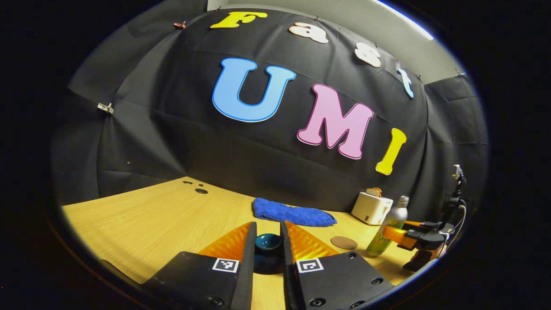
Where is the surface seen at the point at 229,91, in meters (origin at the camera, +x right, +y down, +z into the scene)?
(-0.192, -0.310, 0.550)

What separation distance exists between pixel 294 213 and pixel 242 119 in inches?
18.55

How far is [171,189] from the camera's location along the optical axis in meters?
0.423

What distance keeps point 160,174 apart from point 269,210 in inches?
21.68

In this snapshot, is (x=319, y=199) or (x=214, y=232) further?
(x=319, y=199)

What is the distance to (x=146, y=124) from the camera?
1.503 feet

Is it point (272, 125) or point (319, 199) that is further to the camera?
point (319, 199)

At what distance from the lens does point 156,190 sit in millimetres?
358

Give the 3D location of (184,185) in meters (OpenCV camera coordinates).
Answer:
(-0.385, 0.146, 0.527)

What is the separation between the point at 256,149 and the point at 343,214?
61.2 cm

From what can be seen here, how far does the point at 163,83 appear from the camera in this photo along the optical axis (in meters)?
0.466

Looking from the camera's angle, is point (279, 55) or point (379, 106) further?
point (379, 106)

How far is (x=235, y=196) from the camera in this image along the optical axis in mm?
605

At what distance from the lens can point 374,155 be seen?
65.0 cm

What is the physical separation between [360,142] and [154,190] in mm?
889

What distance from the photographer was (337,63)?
23.77 inches

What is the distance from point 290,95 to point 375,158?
1.852 feet

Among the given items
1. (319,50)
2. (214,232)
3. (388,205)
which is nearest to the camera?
(214,232)

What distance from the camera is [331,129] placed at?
24.57 inches

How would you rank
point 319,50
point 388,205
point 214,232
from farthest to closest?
point 319,50 > point 388,205 > point 214,232

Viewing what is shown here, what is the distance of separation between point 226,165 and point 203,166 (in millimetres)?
121

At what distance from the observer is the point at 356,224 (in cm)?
54.4

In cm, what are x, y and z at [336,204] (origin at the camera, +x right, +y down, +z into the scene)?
(32.7, 29.1, 68.7)
